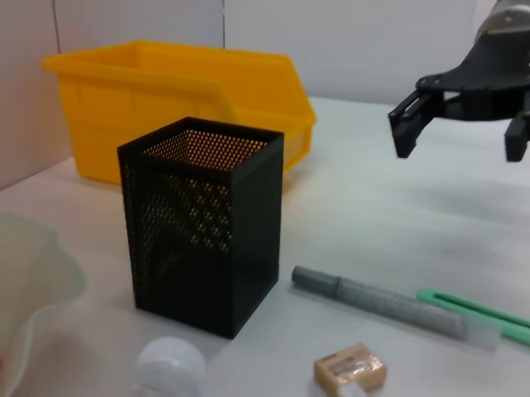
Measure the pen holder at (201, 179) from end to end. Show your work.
Actual size ≈ 13.2 cm
Endpoints: (194, 325), (201, 120)
Size in the image = √((201 - 194)² + (325 - 120)²) = 205 px
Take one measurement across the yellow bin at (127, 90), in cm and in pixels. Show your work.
Actual size ≈ 23.5 cm
Endpoints: (65, 117), (307, 97)
Size in the image = √((307 - 65)² + (117 - 97)²) = 243 px
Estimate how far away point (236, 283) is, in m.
0.291
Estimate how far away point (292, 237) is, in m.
0.418
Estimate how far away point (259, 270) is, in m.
0.322
